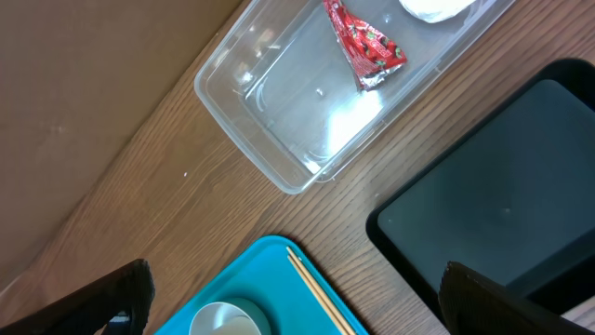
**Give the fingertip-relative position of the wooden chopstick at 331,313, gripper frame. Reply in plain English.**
About 47 millimetres to the right, 273 millimetres down and 212 millimetres forward.

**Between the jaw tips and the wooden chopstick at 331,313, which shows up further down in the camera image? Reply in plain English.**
The wooden chopstick at 331,313 is further down in the camera image.

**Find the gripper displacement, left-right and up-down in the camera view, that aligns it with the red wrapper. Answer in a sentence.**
The move is 94 millimetres to the right and 42 millimetres up.

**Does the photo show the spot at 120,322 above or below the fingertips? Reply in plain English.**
The spot at 120,322 appears below the fingertips in the photo.

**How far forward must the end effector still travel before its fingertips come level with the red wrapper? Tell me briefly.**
312 millimetres from the fingertips.

